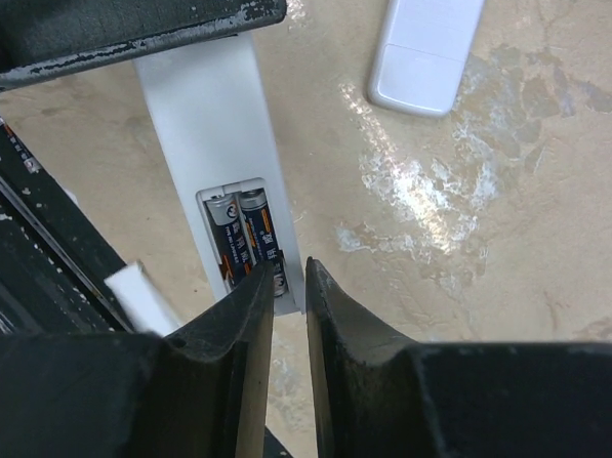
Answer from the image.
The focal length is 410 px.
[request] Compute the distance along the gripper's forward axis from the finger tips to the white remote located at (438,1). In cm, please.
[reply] around 16cm
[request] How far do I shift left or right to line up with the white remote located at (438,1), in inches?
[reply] 3in right
